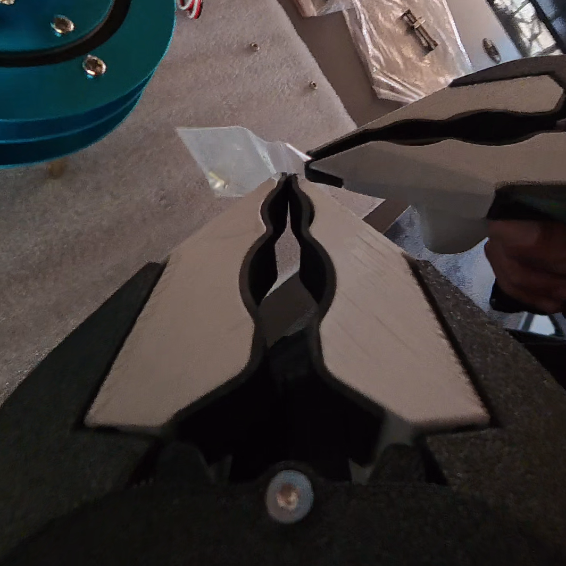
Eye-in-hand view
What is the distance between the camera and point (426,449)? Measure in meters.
Estimated at 0.065 meters.
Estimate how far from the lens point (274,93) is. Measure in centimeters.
That's 25.5 centimeters.
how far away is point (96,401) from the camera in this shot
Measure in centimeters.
Estimated at 7.1 centimeters.
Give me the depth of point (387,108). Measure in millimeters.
The depth is 323 millimeters.
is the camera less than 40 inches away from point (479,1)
yes
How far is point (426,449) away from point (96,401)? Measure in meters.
Approximately 0.050 meters.
